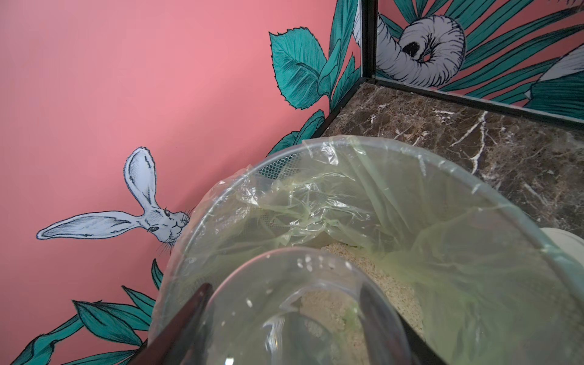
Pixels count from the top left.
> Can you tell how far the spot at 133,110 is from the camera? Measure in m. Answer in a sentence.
The photo places the spot at 133,110 at a depth of 0.290m.
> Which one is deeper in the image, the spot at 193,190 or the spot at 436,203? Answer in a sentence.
Of the pair the spot at 436,203 and the spot at 193,190, the one farther out is the spot at 193,190.
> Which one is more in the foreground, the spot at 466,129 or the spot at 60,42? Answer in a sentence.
In this photo, of the spot at 466,129 and the spot at 60,42, the one closer to the camera is the spot at 60,42.
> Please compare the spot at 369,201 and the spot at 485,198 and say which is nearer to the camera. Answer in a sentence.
Of the two, the spot at 369,201 and the spot at 485,198, the one nearest the camera is the spot at 485,198.
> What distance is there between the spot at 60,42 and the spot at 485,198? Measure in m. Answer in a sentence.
The distance of the spot at 60,42 from the spot at 485,198 is about 0.411m.
